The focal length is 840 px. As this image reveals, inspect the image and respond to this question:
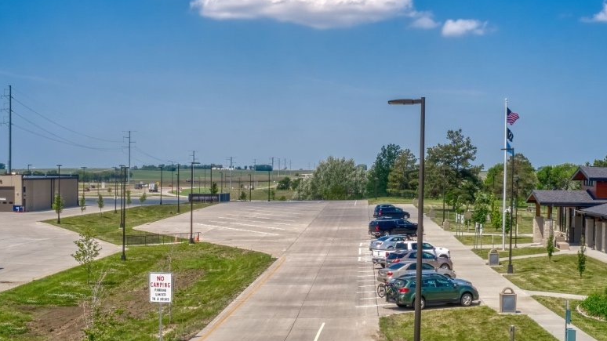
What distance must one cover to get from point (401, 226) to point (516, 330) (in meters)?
38.0

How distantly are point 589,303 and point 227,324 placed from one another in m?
15.3

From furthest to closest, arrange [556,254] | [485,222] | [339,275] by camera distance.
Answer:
[485,222] > [556,254] > [339,275]

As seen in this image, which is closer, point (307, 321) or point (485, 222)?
point (307, 321)

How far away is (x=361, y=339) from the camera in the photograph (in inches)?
1236

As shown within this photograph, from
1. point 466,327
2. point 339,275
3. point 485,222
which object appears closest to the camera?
point 466,327

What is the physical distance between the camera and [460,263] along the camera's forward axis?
54.1 m

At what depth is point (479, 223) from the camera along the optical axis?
67.4 m

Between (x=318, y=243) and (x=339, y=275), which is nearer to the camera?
(x=339, y=275)

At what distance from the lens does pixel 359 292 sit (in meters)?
42.1

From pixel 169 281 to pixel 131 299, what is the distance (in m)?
17.0

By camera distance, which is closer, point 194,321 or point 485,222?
point 194,321

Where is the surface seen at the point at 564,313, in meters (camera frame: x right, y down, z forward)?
(10.82, 5.94, 34.71)

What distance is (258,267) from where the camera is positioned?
51.5m

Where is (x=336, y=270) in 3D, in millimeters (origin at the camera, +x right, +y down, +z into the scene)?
(1944, 5985, 50119)

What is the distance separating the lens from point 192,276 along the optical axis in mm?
52873

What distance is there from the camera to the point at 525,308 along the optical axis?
36075mm

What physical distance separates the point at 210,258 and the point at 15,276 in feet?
43.9

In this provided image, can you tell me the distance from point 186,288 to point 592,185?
38.5m

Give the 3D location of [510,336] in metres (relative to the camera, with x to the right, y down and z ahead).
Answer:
(7.26, 5.85, 29.32)

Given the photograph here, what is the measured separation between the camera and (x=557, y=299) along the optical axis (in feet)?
127

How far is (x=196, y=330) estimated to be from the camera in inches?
1315

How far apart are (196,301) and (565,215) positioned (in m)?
38.0
